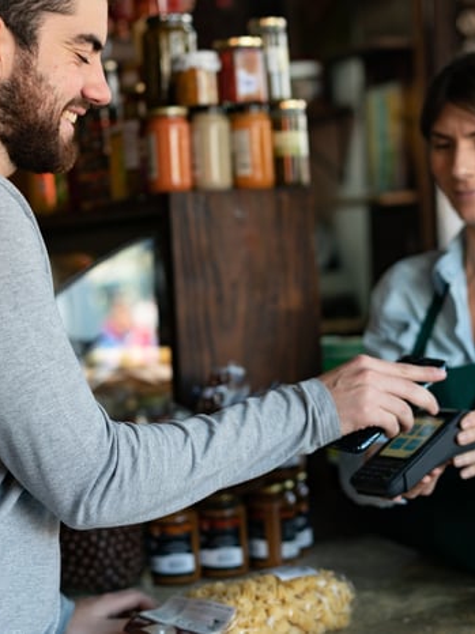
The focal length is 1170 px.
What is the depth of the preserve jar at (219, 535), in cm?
204.9
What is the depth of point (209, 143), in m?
2.23
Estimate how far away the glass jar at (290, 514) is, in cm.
207.8
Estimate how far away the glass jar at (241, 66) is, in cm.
223.8
